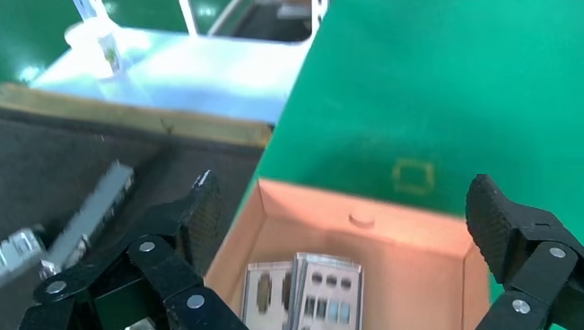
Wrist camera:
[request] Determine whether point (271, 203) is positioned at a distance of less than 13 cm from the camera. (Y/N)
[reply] N
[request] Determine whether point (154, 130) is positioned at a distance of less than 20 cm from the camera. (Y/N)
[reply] N
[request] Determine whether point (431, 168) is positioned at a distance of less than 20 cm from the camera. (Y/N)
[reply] N
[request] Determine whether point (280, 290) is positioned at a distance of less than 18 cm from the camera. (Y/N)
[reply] N
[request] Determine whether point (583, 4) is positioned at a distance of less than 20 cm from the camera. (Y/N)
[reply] N
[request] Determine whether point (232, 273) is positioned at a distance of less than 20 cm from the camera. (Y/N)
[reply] N
